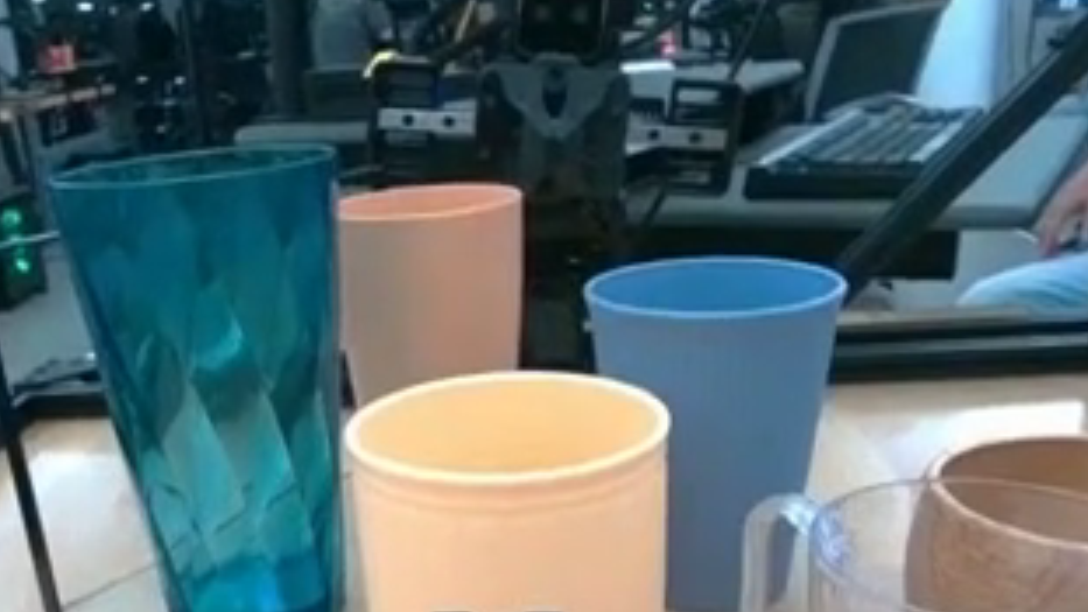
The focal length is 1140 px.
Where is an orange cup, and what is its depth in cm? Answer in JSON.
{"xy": [502, 435], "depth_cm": 33.9}
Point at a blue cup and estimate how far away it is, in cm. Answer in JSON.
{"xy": [711, 326], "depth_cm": 32.8}
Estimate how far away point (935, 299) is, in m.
0.91
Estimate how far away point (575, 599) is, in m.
0.28
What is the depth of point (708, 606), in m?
0.37
